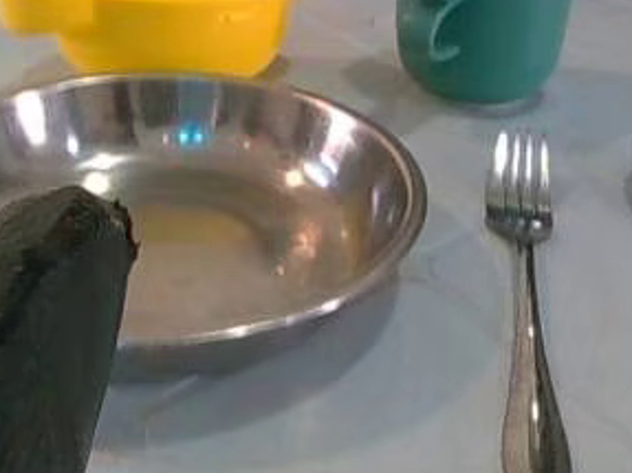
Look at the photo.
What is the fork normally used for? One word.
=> Eating
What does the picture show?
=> A shiny metal bowl and a fork sit on a pale surface, with a yellow container and a green mug behind them and a dark gripper finger at the left.
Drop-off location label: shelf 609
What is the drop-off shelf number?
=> The drop-off shelf number is 609.
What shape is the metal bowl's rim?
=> Round
From this vantage point, how far off is the plate near column 146, row 192? Answer in a sentence.
=> The depth of the plate near column 146, row 192 is 12.1 inches.
